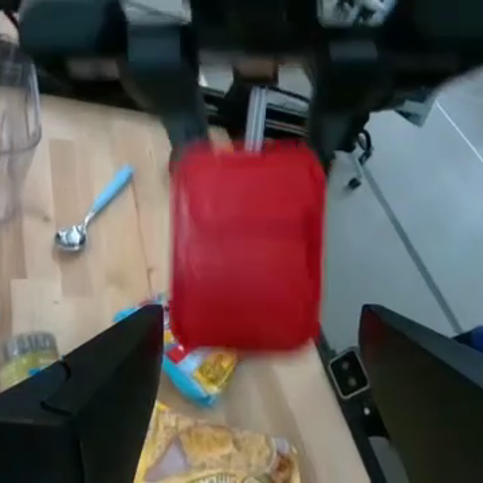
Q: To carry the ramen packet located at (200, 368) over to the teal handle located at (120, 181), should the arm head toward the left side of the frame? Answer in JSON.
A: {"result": "yes"}
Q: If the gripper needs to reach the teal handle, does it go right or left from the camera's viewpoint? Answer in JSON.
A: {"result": "left"}
